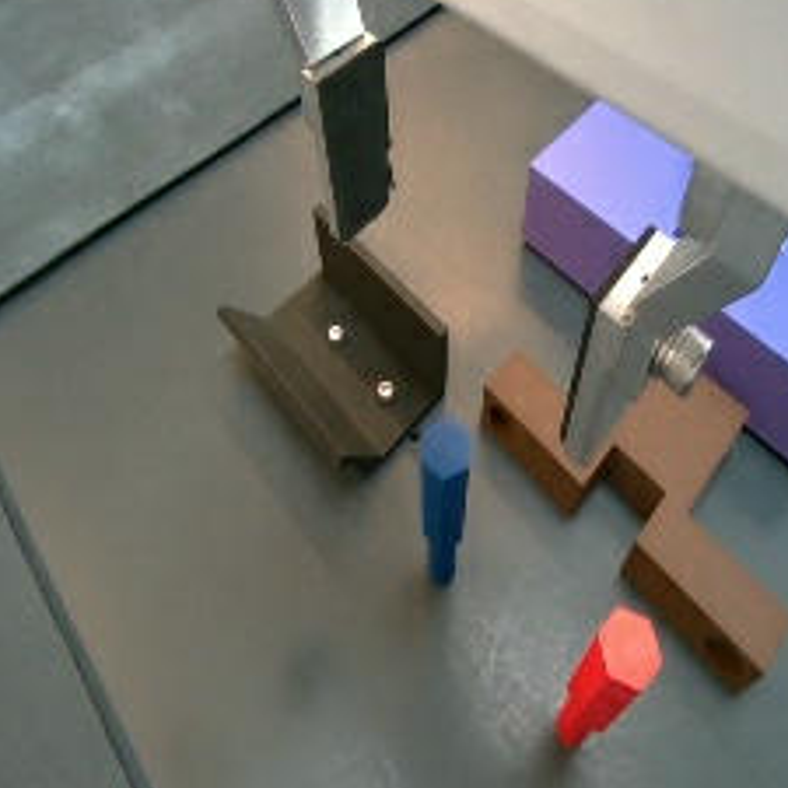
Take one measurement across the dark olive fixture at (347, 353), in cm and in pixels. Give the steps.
Real size ≈ 11.9 cm
Endpoints: (291, 296), (417, 423)
Apparent size = √((417 - 291)² + (423 - 296)²) = 179 px
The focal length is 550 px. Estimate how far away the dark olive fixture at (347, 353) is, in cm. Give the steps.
Distance = focal length × real size / apparent size = 550 × 11.9 / 179 = 36.6 cm
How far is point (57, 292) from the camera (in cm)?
39.8
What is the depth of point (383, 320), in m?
0.36
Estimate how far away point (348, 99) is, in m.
0.15
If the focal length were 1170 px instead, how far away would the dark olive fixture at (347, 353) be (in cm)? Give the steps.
Distance = focal length × real size / apparent size = 1170 × 11.9 / 179 = 77.8 cm
